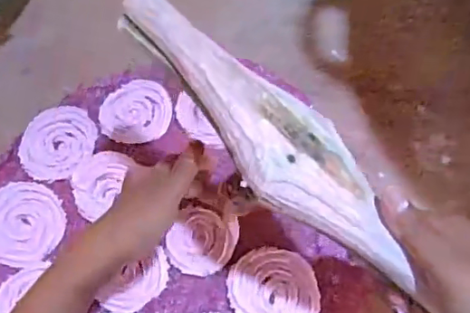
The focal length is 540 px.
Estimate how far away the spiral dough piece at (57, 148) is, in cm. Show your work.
Opposite edges: (18, 145), (95, 144)
True size ≈ 7.8 cm
Apparent size = sqrt((95 - 18)^2 + (145 - 144)^2) = 77 px
Depth = focal length * true size / apparent size = 540 * 7.8 / 77 = 54.7 cm
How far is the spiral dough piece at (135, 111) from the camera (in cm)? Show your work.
Opposite edges: (98, 112), (173, 112)
True size ≈ 7.7 cm
Apparent size = 173 - 98 = 75 px
Depth = focal length * true size / apparent size = 540 * 7.7 / 75 = 55.4 cm
